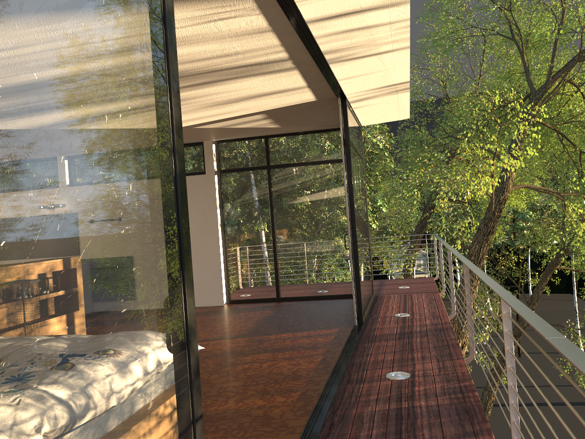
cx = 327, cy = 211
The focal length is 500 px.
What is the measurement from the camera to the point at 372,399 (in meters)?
3.23

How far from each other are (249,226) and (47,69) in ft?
22.2

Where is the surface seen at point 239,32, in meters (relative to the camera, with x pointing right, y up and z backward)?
(-0.57, 1.17, -3.29)

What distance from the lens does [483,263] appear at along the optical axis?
9870 millimetres

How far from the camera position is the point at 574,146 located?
39.9 feet

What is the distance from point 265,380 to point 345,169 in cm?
249

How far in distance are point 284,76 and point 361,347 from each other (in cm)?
249

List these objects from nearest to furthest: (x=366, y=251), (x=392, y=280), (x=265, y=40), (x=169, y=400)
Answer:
(x=169, y=400) < (x=265, y=40) < (x=366, y=251) < (x=392, y=280)

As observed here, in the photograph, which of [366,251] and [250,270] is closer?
[366,251]

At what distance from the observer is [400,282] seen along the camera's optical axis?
8610mm

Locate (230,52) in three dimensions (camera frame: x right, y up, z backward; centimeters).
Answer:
(-69, 113, -358)

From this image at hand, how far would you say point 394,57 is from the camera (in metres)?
4.63

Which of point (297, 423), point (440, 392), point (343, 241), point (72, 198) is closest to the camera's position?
point (72, 198)

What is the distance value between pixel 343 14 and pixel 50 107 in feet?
9.38

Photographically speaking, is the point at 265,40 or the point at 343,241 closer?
the point at 265,40

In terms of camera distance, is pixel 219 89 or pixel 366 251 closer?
pixel 219 89

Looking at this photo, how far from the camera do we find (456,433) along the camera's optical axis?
8.68 ft

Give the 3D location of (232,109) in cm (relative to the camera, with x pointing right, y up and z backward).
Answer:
(-95, 102, -504)

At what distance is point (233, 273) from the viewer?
763 centimetres

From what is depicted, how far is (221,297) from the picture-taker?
7.55 metres

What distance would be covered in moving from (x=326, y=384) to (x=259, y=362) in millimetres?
941

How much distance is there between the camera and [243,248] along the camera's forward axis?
25.0 ft

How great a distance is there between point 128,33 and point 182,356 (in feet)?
2.55
